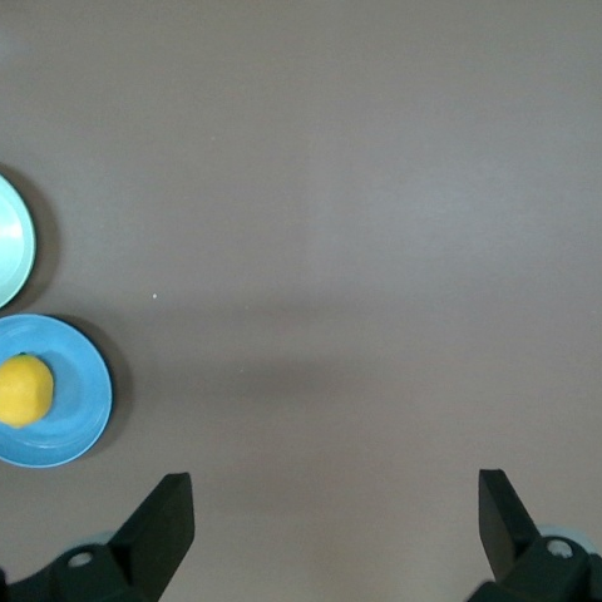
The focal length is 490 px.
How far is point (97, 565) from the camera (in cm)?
10.1
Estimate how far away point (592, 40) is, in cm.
58.2
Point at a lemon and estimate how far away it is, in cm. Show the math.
Pixel: (20, 390)
Edges: (10, 426), (33, 357)
Apparent size = √((33 - 10)² + (426 - 357)²) = 73 px
True size ≈ 8.7 cm
Depth = focal length · true size / apparent size = 490 · 8.7 / 73 = 58.4 cm
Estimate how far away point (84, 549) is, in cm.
10.6
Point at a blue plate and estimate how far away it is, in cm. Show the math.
Pixel: (78, 422)
Edges: (38, 315), (38, 467)
Apparent size = 467 - 315 = 152 px
True size ≈ 20.0 cm
Depth = focal length · true size / apparent size = 490 · 20.0 / 152 = 64.5 cm
